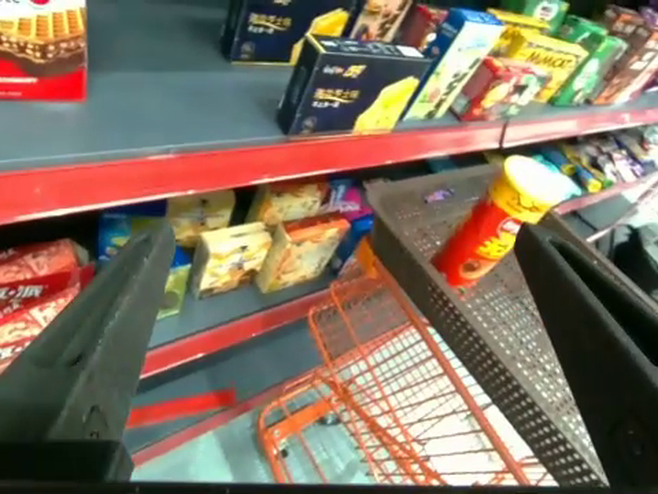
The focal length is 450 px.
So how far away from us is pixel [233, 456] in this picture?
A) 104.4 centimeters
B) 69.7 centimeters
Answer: A
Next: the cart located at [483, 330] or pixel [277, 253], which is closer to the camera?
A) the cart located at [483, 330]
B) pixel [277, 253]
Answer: A
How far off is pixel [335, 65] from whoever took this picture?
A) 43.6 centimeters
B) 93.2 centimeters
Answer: A
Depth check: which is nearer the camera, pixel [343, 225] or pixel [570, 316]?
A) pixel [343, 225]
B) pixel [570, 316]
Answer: B
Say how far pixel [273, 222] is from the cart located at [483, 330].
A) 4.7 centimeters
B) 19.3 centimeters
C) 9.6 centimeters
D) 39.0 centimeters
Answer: D
